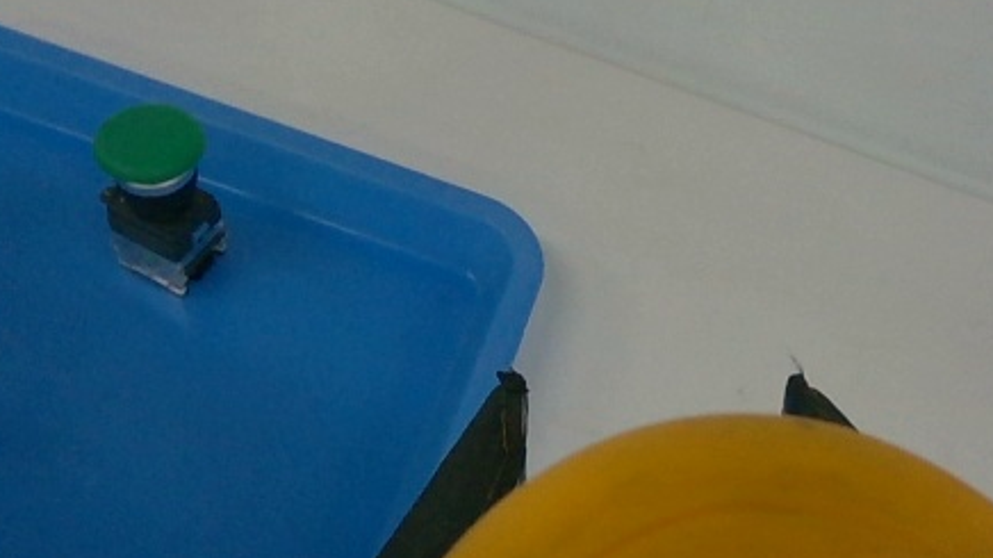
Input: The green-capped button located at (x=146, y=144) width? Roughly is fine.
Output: ~4 cm
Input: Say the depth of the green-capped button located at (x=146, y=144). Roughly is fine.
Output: ~32 cm
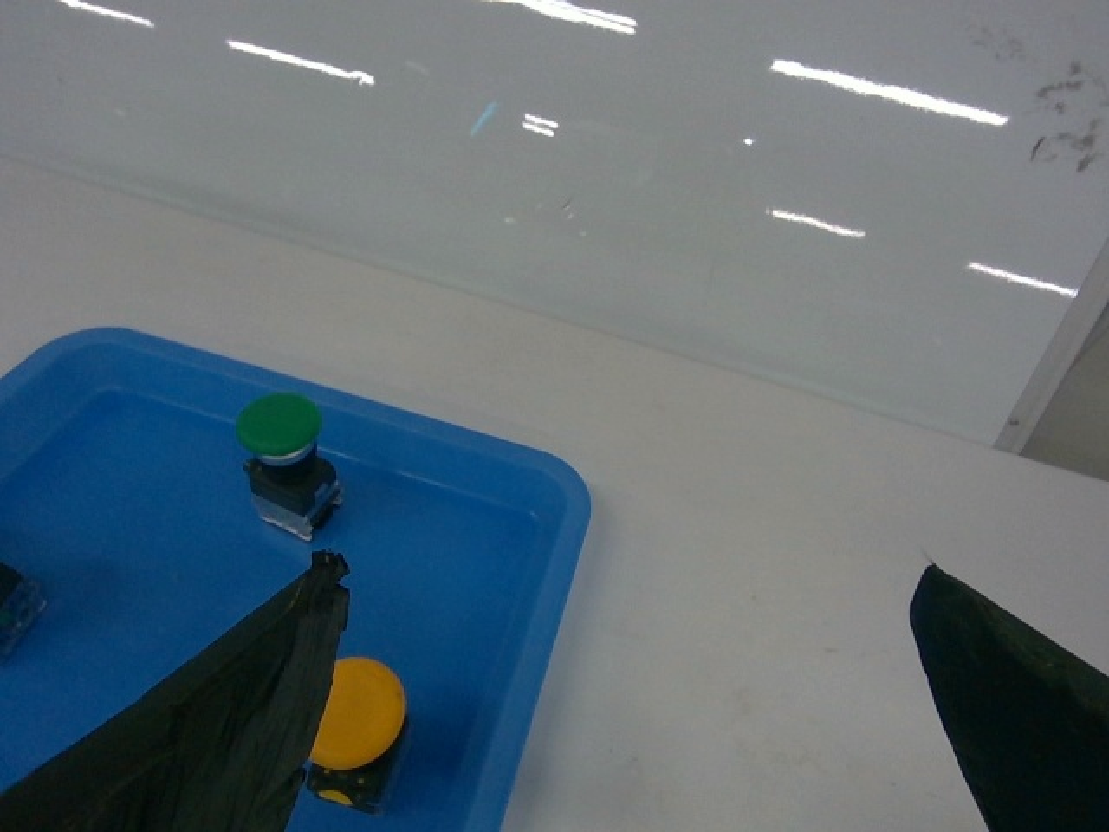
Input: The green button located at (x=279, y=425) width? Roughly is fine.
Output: ~4 cm
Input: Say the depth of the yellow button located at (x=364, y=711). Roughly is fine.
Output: ~24 cm
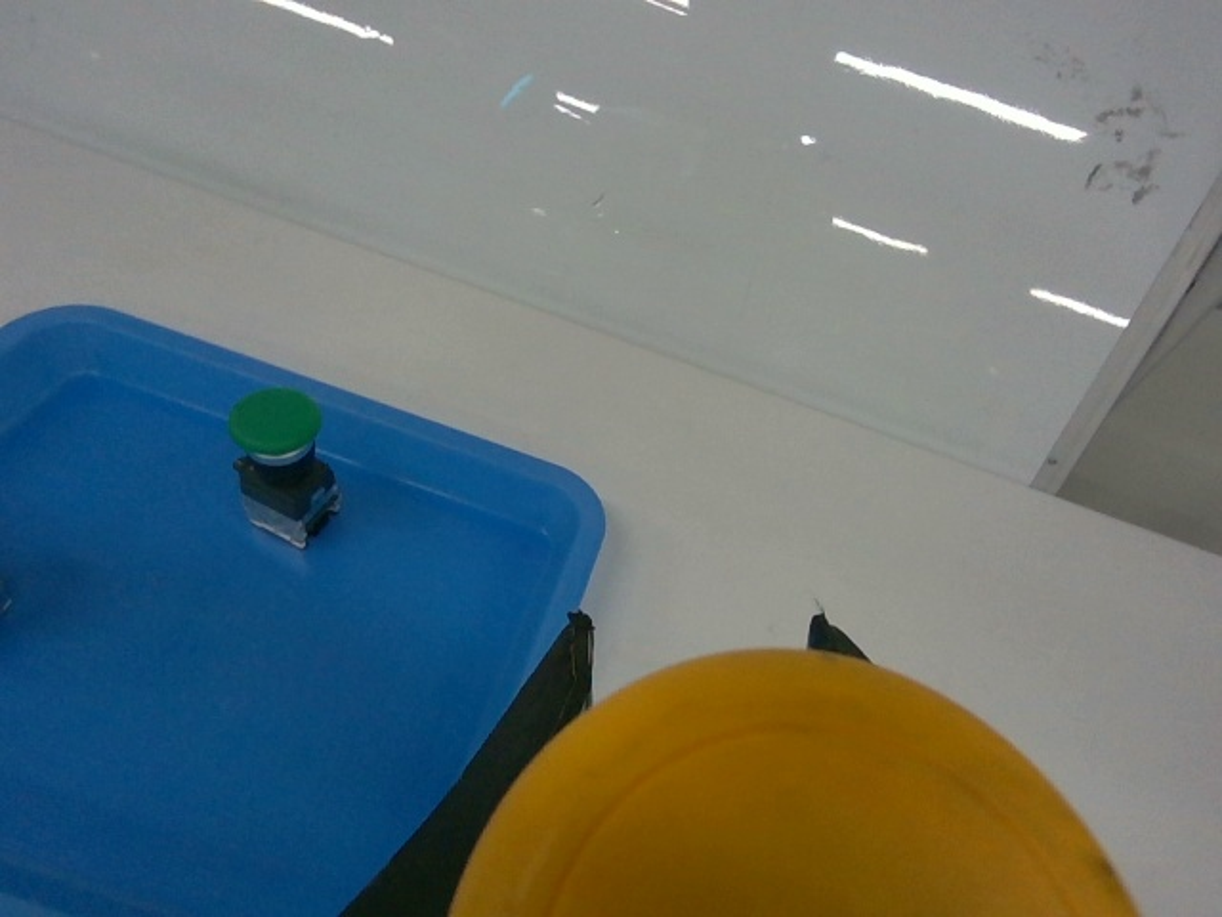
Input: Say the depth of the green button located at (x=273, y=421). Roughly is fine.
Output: ~32 cm
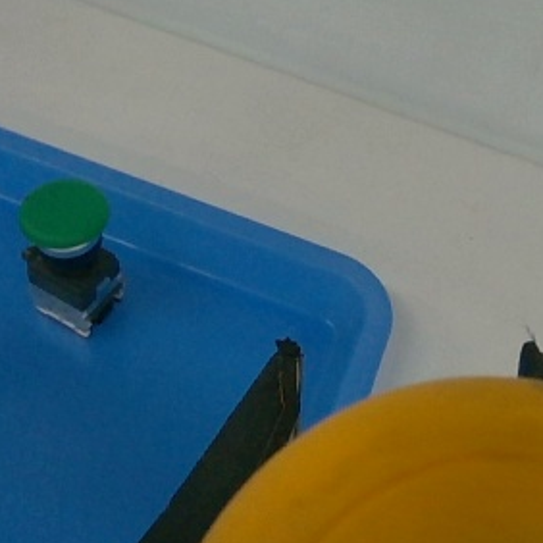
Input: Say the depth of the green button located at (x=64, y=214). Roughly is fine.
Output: ~33 cm
